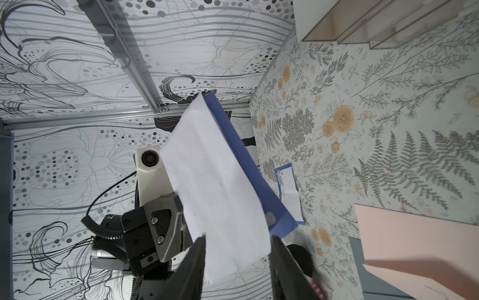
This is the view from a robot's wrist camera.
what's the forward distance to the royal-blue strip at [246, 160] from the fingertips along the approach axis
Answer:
Roughly 40 millimetres
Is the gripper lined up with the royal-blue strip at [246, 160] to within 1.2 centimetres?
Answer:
No
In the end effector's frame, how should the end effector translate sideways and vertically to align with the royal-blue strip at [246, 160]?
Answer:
Right 6 millimetres; up 29 millimetres
